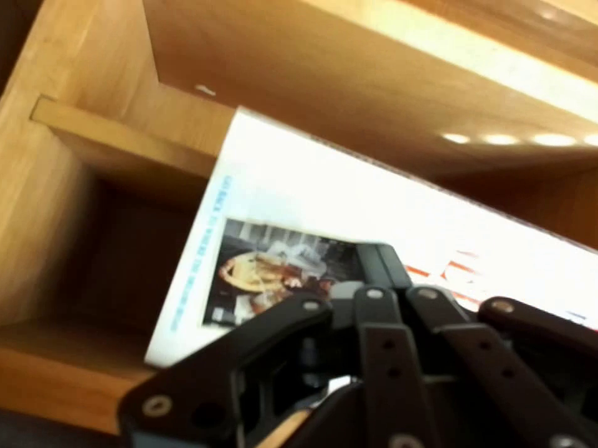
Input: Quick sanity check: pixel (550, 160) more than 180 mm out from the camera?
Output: yes
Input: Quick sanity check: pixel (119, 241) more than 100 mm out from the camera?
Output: yes
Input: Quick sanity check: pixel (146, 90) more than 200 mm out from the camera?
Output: yes
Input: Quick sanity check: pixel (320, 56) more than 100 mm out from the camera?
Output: yes
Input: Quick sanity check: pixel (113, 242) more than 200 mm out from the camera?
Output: yes
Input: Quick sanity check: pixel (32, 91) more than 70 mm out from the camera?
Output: yes
